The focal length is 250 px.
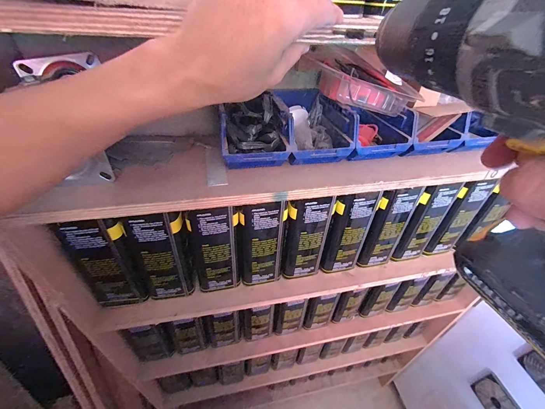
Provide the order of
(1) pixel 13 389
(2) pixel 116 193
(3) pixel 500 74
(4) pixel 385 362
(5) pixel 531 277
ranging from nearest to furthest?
(3) pixel 500 74 → (5) pixel 531 277 → (2) pixel 116 193 → (1) pixel 13 389 → (4) pixel 385 362

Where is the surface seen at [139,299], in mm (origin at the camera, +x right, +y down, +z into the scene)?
(-264, 190, 502)

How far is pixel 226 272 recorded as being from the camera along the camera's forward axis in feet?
1.656

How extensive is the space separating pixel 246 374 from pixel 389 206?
2.525ft

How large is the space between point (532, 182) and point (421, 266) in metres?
0.591

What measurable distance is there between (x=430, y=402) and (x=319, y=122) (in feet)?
4.247

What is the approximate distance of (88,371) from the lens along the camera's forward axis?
0.769 m

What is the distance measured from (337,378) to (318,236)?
1038 millimetres

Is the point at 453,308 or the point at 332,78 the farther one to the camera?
the point at 453,308

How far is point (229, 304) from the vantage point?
528 mm

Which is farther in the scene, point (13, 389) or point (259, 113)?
point (13, 389)

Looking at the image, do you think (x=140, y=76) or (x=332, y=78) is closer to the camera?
(x=140, y=76)

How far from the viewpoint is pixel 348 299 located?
687 mm

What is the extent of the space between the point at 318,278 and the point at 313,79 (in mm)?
420

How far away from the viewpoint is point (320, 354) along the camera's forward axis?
36.71 inches

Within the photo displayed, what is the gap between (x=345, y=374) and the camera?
118.1 cm

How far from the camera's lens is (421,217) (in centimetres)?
53.4

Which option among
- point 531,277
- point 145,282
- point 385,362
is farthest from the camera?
point 385,362

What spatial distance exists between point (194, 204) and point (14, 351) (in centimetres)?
69.8

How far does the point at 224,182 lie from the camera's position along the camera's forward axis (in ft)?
1.187

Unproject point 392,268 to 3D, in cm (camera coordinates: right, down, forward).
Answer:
(28.7, 15.2, 60.2)

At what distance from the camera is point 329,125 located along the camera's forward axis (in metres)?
0.442

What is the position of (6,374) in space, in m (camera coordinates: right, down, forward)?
(-0.655, 0.419, 0.621)
